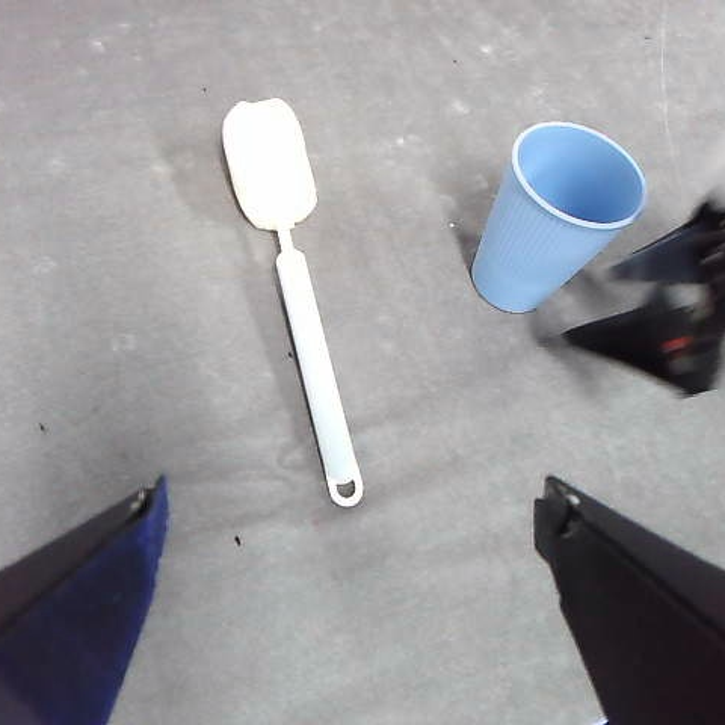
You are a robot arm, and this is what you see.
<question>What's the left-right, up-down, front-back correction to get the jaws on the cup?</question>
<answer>Right: 13.7 centimeters, up: 2.4 centimeters, forward: 32.9 centimeters.</answer>
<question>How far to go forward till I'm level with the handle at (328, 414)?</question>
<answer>24.8 centimeters.</answer>
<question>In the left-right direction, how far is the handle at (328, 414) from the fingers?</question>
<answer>Left: 1.5 centimeters.</answer>
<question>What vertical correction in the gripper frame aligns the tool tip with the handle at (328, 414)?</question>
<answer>Down: 9.6 centimeters.</answer>
